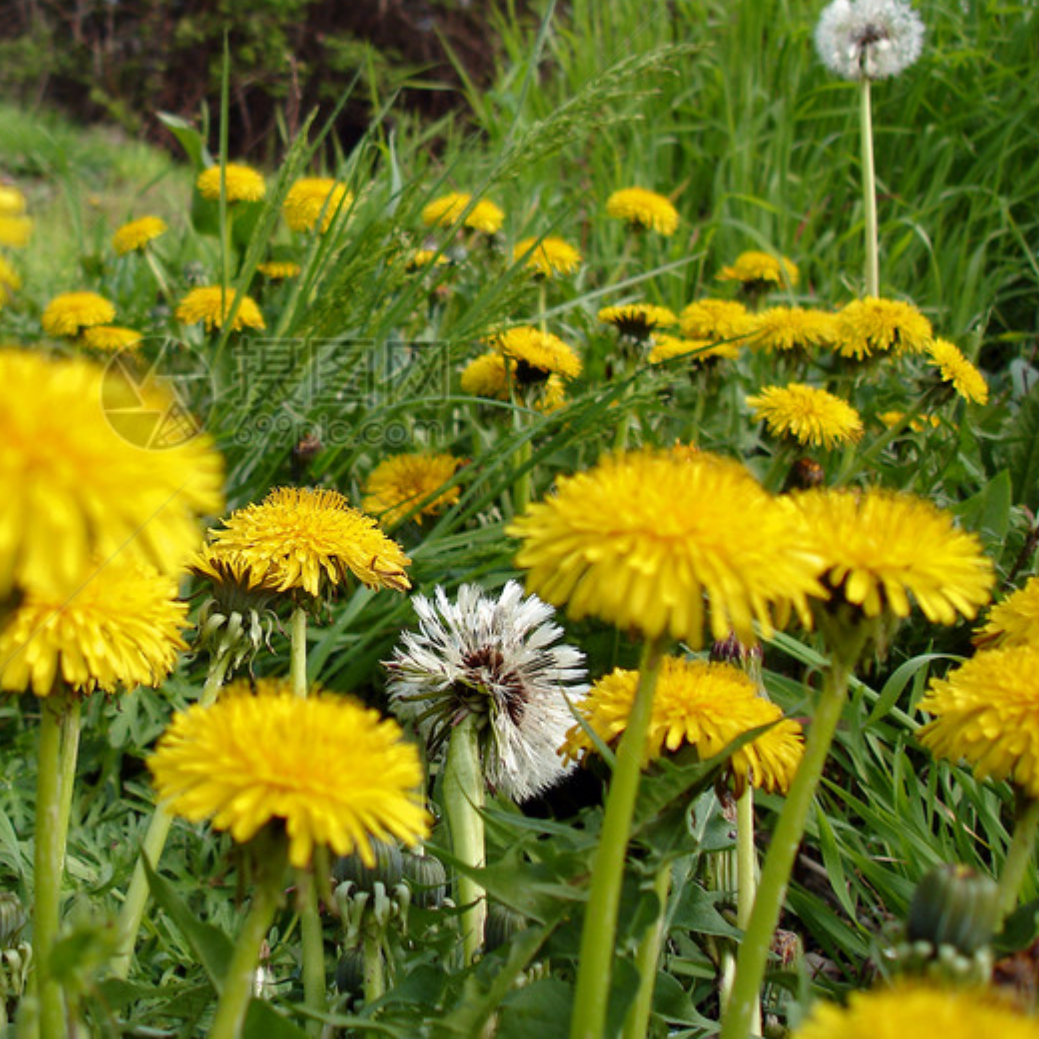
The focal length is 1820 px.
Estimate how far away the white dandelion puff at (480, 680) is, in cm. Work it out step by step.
Edges: (515, 581), (515, 802)
Real span ≈ 4.4 cm
Span in pixels = 802 - 581 = 221 px
Depth = focal length × real span / span in pixels = 1820 × 4.4 / 221 = 36.2 cm
